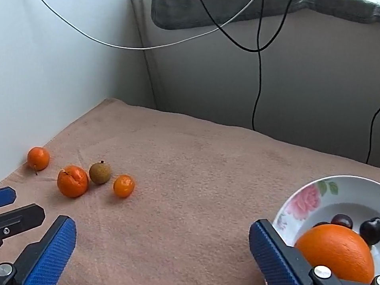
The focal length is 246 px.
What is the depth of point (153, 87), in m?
0.594
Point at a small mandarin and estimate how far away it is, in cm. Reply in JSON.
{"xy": [124, 186], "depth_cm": 27.9}
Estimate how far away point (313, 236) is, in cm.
14.2
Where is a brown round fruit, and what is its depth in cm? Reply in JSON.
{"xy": [100, 172], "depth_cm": 30.3}
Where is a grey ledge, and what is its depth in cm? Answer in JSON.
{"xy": [278, 3], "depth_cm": 30.1}
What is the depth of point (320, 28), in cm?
28.4
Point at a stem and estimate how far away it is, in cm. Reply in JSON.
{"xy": [37, 172], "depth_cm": 35.5}
